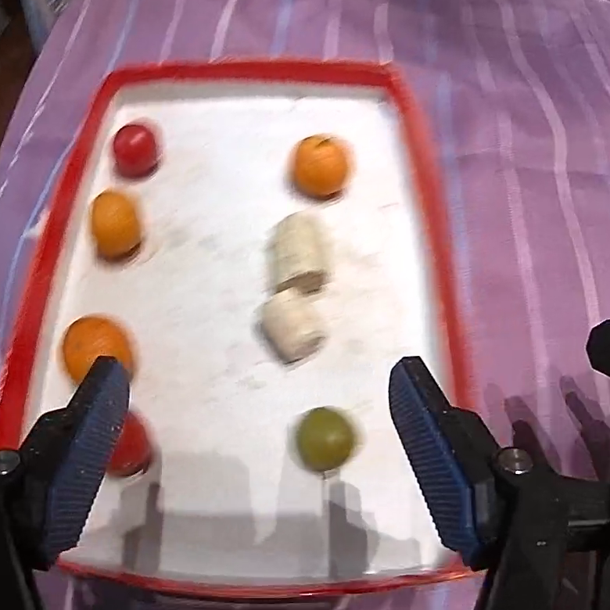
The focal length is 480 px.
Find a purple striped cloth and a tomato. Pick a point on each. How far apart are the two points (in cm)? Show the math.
Purple striped cloth: pixel (555, 87), depth: about 32.9 cm
Tomato: pixel (134, 140), depth: about 27.5 cm
Difference in the image plane: about 32.6 cm
Depth difference = 32.9 - 27.5 = 5.4 cm
Total distance = sqrt(difference in the image plane^2 + depth difference^2) = sqrt(32.6^2 + 5.4^2) = 33.0 cm
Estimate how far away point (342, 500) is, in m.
0.18
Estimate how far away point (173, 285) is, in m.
0.25
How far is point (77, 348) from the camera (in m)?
0.20
